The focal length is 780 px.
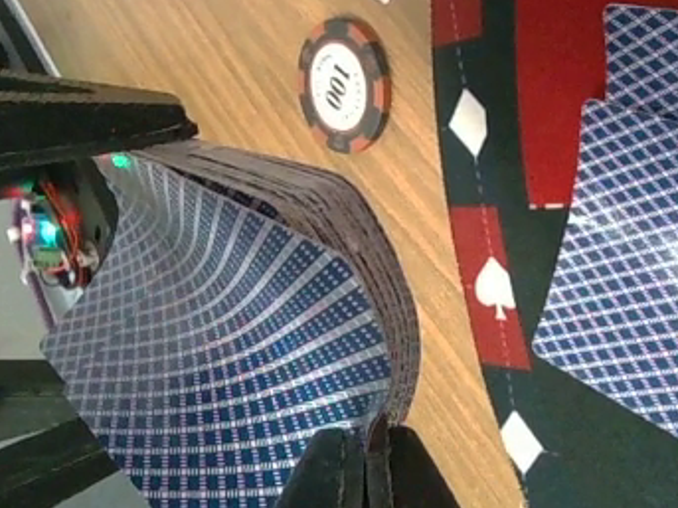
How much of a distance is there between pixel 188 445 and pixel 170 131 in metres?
0.050

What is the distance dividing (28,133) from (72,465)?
57 mm

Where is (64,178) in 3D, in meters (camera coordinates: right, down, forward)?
(-0.148, -0.041, 0.419)

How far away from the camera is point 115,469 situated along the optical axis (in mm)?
138

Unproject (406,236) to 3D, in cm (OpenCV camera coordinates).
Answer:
(2.0, -0.5, 22.5)

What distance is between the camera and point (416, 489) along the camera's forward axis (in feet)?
0.247

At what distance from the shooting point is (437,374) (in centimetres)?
22.8

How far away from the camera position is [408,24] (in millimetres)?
203

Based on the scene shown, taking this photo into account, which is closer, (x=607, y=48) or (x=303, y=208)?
(x=303, y=208)

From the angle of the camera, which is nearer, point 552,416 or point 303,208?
point 303,208

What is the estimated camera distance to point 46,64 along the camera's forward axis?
1.402 ft

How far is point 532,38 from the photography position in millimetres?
170

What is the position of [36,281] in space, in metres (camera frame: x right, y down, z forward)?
(-0.195, 0.017, 0.506)

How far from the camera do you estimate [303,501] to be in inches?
2.91

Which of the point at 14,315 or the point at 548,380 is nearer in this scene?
the point at 548,380

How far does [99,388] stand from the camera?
0.449 ft

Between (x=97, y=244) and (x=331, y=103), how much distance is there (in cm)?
21.7

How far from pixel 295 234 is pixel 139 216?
0.043 meters

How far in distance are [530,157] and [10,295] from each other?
0.489m

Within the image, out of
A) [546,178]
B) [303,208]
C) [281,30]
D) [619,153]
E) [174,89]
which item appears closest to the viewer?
[303,208]

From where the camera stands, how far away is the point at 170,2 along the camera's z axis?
301mm

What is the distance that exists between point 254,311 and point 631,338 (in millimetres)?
87

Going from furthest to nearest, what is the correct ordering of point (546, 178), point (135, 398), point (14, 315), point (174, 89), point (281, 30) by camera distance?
point (14, 315) > point (174, 89) > point (281, 30) > point (546, 178) > point (135, 398)
